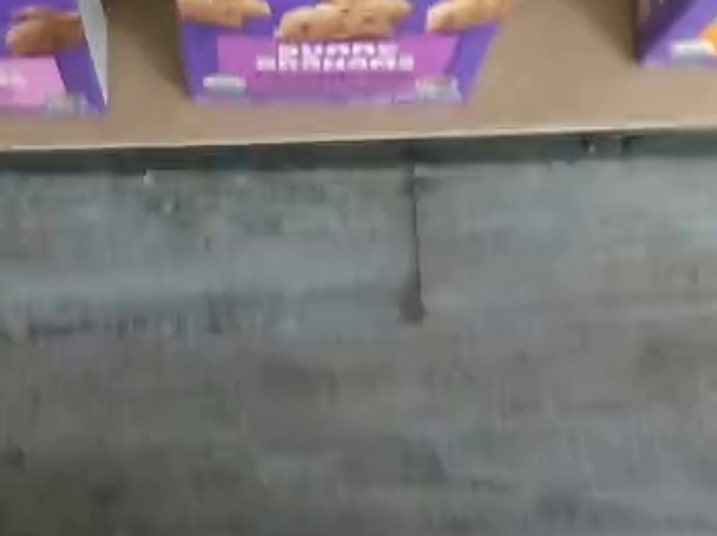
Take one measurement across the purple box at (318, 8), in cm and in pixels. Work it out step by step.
Real span ≈ 13.6 cm
Endpoints: (179, 8), (511, 8)
Span in the image = 511 - 179 = 332 px
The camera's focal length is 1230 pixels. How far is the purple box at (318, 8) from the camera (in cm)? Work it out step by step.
Distance from the camera = focal length · real span / span in the image = 1230 · 13.6 / 332 = 50.4 cm
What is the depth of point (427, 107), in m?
0.618
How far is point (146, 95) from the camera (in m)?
0.622
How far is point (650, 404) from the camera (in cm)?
67.0
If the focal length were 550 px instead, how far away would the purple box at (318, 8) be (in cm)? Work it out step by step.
Distance from the camera = focal length · real span / span in the image = 550 · 13.6 / 332 = 22.5 cm
